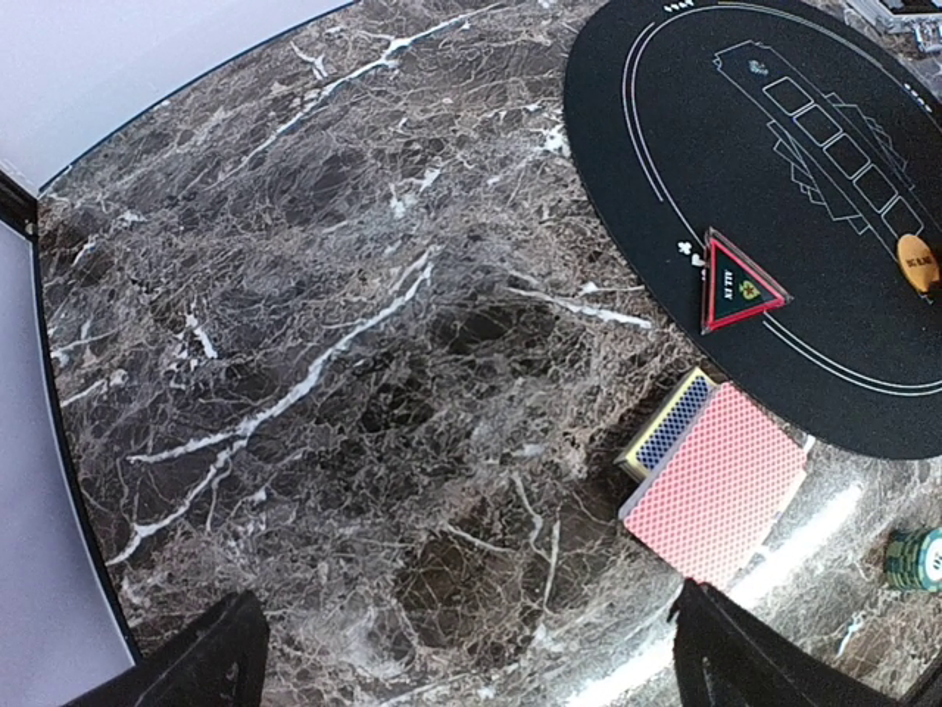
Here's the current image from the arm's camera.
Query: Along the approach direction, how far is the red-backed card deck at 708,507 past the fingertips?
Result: 4in
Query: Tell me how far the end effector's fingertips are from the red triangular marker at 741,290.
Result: 10in
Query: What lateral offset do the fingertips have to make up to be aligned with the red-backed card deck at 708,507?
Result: 5in to the right
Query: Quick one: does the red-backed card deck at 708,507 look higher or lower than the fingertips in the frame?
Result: higher
